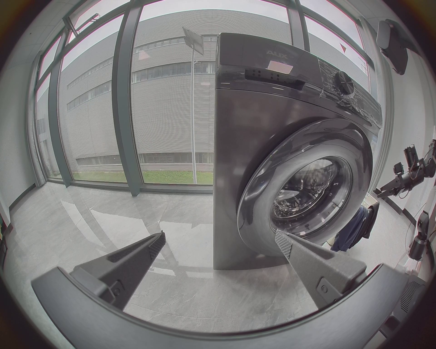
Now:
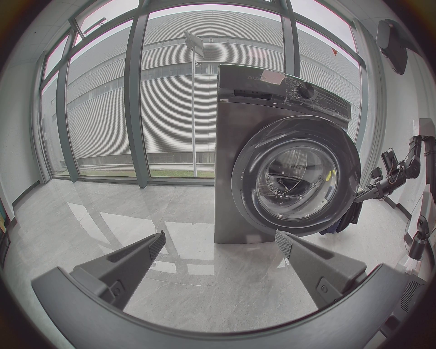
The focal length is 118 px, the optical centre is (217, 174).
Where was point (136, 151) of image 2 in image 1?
[126, 156]
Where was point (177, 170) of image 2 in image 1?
[173, 177]
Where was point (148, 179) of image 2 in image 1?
[141, 186]
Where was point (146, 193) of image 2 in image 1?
[139, 202]
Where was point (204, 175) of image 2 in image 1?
[203, 182]
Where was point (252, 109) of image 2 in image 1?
[274, 104]
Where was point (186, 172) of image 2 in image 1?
[182, 179]
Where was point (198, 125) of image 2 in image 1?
[197, 126]
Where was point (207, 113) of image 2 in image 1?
[207, 112]
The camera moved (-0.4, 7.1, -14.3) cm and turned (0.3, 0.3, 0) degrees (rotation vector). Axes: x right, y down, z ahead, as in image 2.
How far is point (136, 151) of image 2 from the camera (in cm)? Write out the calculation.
In image 1: (126, 156)
Lens distortion: too large to triangulate
Estimated depth ≈ 101.4 cm
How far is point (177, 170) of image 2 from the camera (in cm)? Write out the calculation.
In image 1: (173, 177)
Lens distortion: small
Corrected for the turn = (173, 177) rotated by (-0.3, -0.3, 0) degrees = (172, 178)
Parallax in y = 178 - 170 = 8 px, too small to triangulate
Estimated depth ≈ 126.1 cm
